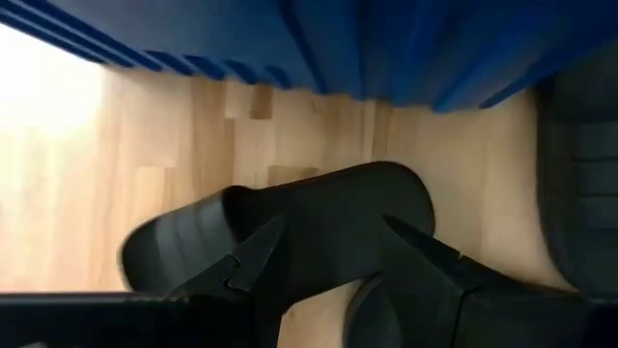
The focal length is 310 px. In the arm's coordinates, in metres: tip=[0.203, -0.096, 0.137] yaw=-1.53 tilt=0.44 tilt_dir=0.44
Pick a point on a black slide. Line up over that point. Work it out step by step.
Black slide: pixel (331, 206)
Where the gripper would land: (356, 210)
Gap right in the picture ≈ -0.019 m
Gap up in the picture ≈ 0.003 m
Picture right, in the arm's axes = (cos(yaw), sin(yaw)) = (cos(-1.53), sin(-1.53)) = (0.041, -0.999)
Picture up, in the arm's axes = (-sin(yaw), cos(yaw)) = (0.999, 0.041)
Move = gap right · picture right + gap up · picture up = -0.019 · (0.041, -0.999) + 0.003 · (0.999, 0.041) = (0.002, 0.019) m
Target = tip + move = (0.203, -0.096) + (0.002, 0.019) = (0.205, -0.077) m
Length of the move = √(0.002² + 0.019²) = 0.019 m
Lined up before moving (within 0.02 m)? 0.019 < 0.02, so yes
